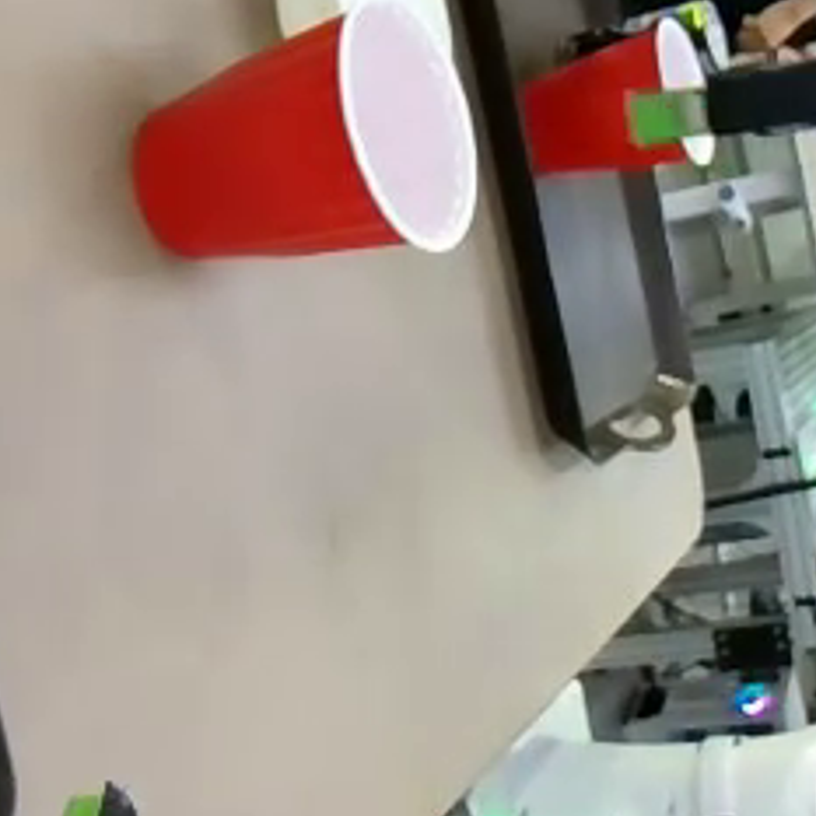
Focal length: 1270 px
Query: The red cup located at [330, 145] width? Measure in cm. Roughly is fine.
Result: 8
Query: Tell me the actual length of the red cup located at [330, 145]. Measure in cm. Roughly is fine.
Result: 13
